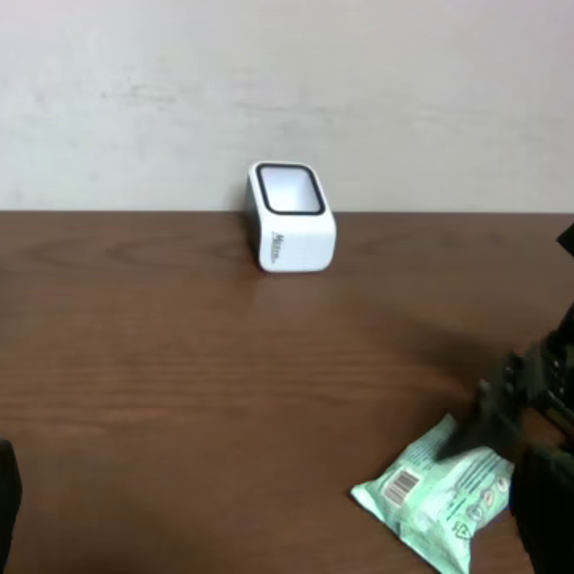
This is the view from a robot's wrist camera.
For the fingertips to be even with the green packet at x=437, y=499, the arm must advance 0.18 m.
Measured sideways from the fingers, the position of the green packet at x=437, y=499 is 0.12 m right.
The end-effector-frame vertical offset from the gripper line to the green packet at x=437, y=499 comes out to 0.21 m down.
